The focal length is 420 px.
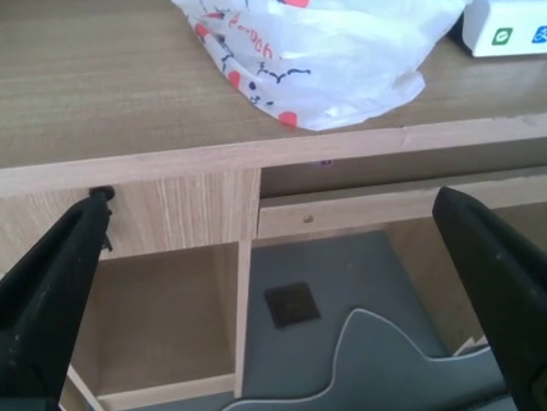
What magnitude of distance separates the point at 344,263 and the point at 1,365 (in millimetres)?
1089

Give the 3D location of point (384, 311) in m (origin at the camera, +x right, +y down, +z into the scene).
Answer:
(0.266, 0.263, 1.044)

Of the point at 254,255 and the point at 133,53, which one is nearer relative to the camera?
the point at 133,53

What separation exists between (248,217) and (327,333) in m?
0.644

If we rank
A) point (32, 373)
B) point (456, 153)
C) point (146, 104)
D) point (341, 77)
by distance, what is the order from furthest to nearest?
point (456, 153)
point (146, 104)
point (341, 77)
point (32, 373)

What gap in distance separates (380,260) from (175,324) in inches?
22.76

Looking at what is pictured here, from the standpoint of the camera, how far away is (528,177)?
511 mm

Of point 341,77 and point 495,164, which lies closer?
point 341,77

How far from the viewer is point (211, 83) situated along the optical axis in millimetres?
403

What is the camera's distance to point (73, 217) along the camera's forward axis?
0.374 ft

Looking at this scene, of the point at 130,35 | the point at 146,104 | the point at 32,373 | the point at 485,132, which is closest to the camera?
the point at 32,373

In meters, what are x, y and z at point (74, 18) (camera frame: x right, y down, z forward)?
(-0.233, -0.219, 0.477)

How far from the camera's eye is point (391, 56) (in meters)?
0.343

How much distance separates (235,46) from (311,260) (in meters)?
0.810

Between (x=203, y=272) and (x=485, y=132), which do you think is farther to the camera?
(x=203, y=272)

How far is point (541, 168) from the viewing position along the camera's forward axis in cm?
52.2

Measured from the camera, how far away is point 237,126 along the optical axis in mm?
363

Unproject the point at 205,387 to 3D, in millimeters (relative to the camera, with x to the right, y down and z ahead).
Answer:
(-139, 368, 816)

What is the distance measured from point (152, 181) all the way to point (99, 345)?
1.876 feet

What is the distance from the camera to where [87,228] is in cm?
11.2

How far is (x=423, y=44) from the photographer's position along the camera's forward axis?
0.379 m

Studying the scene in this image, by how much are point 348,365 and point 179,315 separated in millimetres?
397

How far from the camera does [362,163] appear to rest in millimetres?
483
